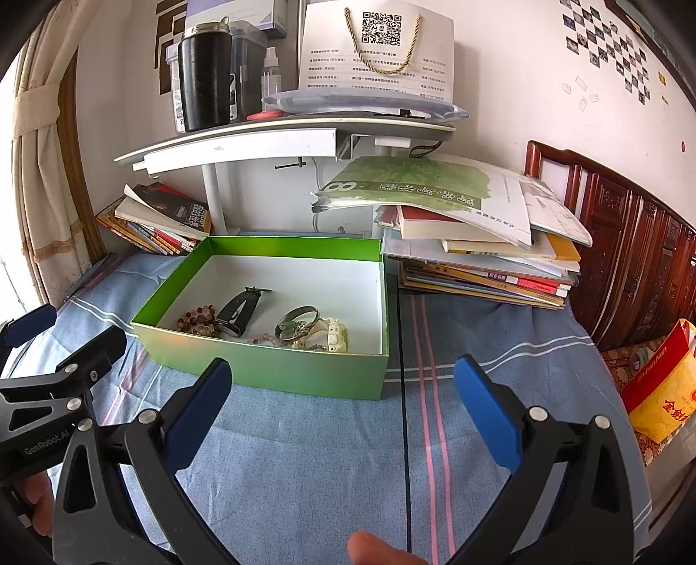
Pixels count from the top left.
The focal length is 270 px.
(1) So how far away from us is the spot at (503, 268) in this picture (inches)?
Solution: 12.3 inches
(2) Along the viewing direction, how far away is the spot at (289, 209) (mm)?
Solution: 574 millimeters
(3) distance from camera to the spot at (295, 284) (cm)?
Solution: 40.2 centimeters
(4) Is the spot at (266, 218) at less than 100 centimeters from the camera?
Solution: Yes
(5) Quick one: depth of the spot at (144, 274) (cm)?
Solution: 42.7 centimeters
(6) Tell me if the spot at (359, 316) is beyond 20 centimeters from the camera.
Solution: Yes
